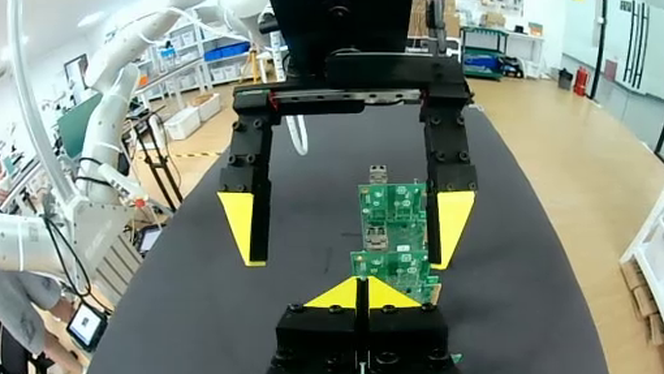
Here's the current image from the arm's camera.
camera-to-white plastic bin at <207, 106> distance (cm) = 290
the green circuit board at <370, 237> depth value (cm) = 18
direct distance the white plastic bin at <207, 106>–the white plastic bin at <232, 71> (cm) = 141
